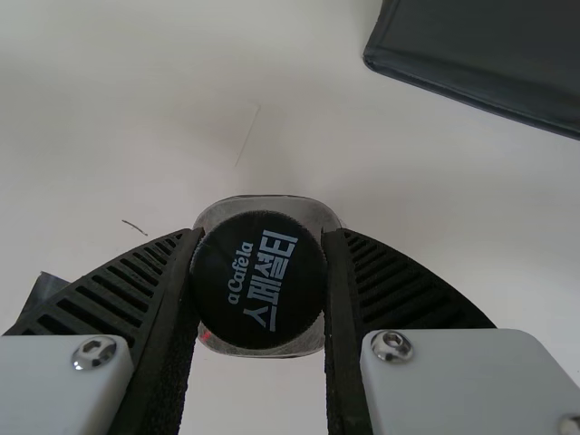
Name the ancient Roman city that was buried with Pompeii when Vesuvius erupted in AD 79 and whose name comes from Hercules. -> Herculaneum
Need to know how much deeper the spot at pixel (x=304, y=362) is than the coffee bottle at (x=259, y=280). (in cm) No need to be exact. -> 16 cm
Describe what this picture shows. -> A gripper with two ribbed fingers is holding a container with a round printed cap above a pale surface, with part of a dark object at the upper right.
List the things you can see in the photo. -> gripper fingers, capped container, dark object, pale surface
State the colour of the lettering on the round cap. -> The lettering on the cap is white.
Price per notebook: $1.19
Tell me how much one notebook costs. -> One notebook costs $1.19.
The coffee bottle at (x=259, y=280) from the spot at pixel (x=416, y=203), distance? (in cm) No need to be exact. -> 21 cm
